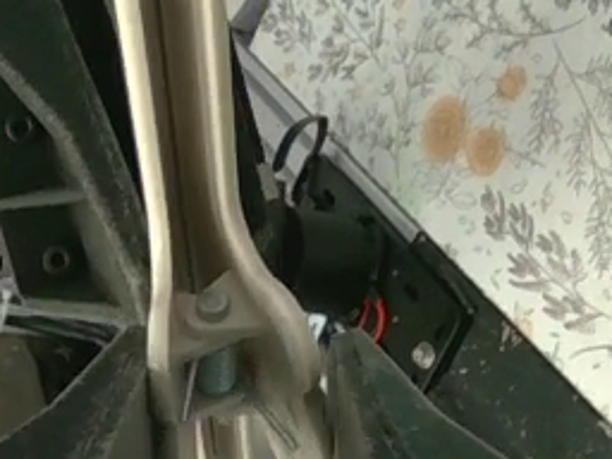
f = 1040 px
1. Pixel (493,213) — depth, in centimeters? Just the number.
56.3
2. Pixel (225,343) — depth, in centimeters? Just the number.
13.9
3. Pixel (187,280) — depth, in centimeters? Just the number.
13.7
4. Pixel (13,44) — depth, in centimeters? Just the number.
19.0
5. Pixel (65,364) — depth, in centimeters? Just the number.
90.8
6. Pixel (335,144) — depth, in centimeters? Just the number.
69.8
